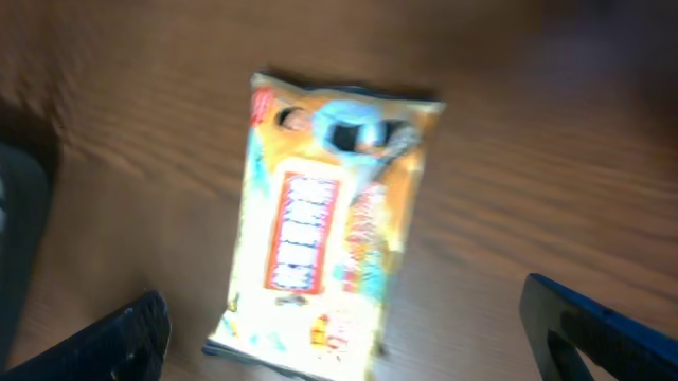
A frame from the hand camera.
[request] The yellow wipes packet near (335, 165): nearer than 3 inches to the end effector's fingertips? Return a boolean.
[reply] false
